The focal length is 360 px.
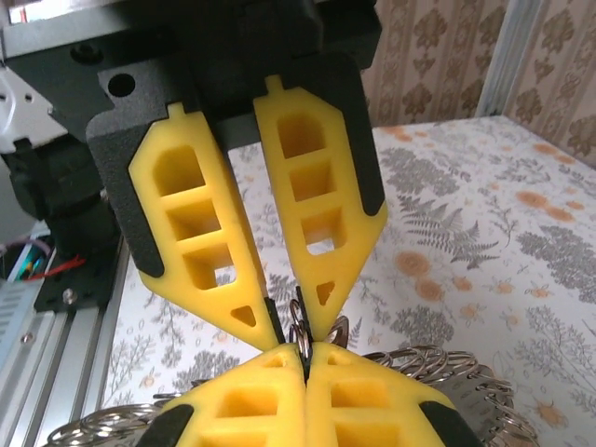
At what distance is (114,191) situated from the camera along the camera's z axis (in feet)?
0.27

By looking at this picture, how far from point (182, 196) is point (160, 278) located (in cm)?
2.0

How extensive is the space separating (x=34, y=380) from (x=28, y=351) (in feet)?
0.12

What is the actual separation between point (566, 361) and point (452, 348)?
0.325 ft

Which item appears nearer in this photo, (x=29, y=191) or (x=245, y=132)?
(x=245, y=132)

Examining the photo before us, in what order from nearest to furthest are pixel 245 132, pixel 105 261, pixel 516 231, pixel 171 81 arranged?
pixel 171 81, pixel 245 132, pixel 105 261, pixel 516 231

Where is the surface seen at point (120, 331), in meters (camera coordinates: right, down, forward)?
(-0.174, 0.104, 0.349)

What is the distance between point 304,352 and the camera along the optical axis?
84mm

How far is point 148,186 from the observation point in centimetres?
8.3

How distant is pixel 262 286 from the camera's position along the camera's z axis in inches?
3.62

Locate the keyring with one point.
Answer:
(299,322)

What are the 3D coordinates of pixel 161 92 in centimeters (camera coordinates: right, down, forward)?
(-3.2, -3.0, 8.3)

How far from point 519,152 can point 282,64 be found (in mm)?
669

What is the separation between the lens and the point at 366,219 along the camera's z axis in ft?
0.29

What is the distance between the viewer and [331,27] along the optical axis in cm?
10.8

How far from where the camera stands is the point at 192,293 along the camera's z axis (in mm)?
87

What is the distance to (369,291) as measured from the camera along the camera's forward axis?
1.265 feet

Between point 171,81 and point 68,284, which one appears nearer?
point 171,81
